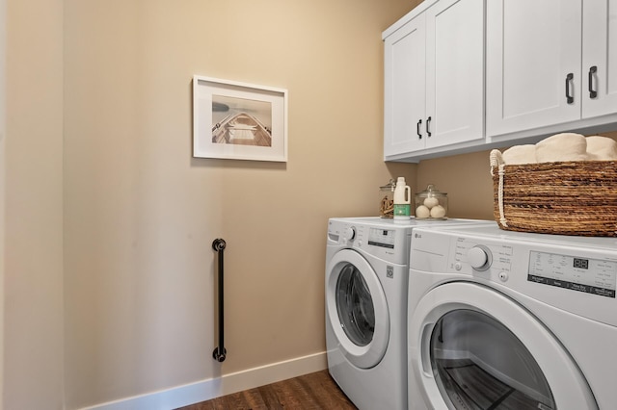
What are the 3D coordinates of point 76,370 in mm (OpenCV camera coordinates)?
(-1067, 761, 1470)

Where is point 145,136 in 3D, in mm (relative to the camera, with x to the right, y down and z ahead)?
(-809, -341, 1581)

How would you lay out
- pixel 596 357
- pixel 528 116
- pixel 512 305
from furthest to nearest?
pixel 528 116, pixel 512 305, pixel 596 357

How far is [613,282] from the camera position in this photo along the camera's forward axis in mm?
654

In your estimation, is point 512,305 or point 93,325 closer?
point 512,305

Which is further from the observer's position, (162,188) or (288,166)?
(288,166)

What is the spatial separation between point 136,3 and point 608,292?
2.06 metres

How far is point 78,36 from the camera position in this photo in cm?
146

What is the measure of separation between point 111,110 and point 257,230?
94cm

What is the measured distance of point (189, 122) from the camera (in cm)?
167

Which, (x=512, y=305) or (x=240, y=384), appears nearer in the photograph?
(x=512, y=305)

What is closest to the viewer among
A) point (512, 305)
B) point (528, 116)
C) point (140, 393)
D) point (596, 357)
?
point (596, 357)

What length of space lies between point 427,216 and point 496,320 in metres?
0.98

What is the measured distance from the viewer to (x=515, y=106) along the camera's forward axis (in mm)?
1357

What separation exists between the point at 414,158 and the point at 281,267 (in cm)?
113

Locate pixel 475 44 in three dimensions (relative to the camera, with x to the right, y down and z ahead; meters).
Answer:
(0.79, -0.75, 1.50)

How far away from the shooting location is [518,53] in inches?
52.6

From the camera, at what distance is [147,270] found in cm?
159

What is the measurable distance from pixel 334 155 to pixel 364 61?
0.68 meters

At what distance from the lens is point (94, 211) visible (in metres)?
1.49

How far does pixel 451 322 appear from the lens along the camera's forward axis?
1075mm

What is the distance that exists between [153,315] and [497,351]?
4.88 ft

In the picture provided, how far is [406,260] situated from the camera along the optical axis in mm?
1286
